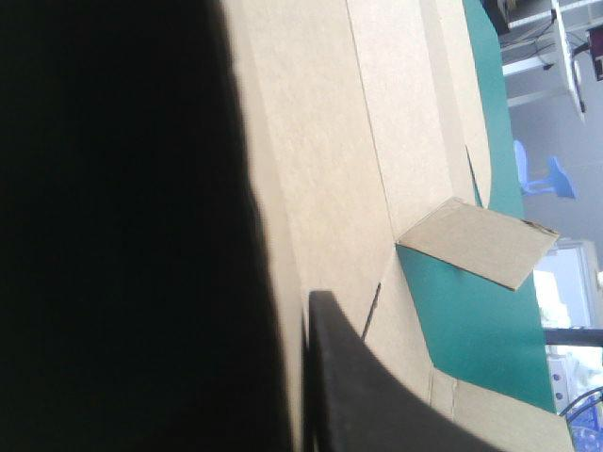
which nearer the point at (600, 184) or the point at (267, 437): point at (267, 437)
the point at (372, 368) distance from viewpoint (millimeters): 81
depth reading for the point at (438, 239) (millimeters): 324
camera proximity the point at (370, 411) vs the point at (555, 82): point at (370, 411)
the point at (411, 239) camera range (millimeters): 321
